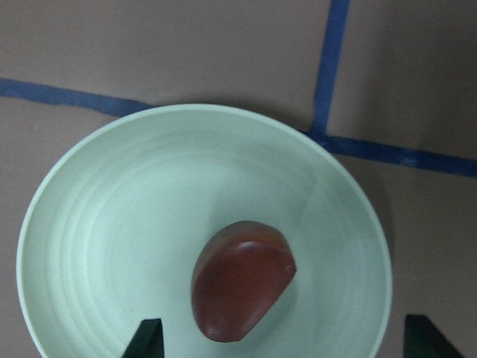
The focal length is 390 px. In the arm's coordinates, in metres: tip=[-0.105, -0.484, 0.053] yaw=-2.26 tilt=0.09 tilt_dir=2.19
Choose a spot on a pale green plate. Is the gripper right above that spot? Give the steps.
Pale green plate: pixel (122, 218)
Going straight down, the gripper lands at: (278, 296)
Offset right in the picture ~ -0.084 m
Offset up in the picture ~ 0.029 m
Picture right, in the arm's axes = (cos(yaw), sin(yaw)) = (cos(-2.26), sin(-2.26)) = (-0.636, -0.772)
Picture up, in the arm's axes = (-sin(yaw), cos(yaw)) = (0.772, -0.636)
Move = offset right * picture right + offset up * picture up = -0.084 * (-0.636, -0.772) + 0.029 * (0.772, -0.636) = (0.076, 0.046) m
Target = tip + move = (-0.105, -0.484) + (0.076, 0.046) = (-0.029, -0.438) m
Length of the move = sqrt(0.076**2 + 0.046**2) = 0.089 m
Lined up (within 0.02 m)? 0.089 >= 0.02, so no
